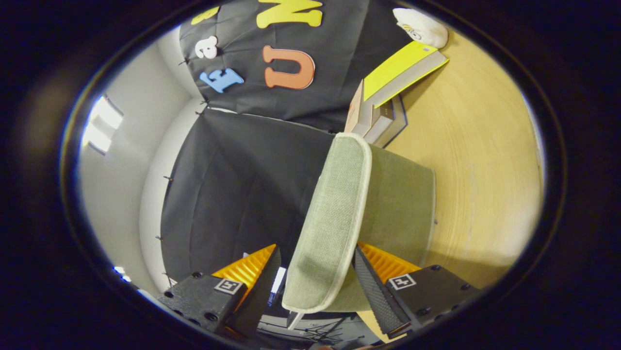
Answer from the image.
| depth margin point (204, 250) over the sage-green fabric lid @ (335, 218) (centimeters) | 66.0 |
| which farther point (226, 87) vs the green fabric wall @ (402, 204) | point (226, 87) |
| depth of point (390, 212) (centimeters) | 15.5 |
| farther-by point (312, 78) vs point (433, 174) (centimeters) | 41.8 |
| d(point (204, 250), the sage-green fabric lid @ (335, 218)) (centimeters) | 118.1 |
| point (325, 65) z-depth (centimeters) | 51.3 |
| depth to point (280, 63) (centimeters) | 55.3 |
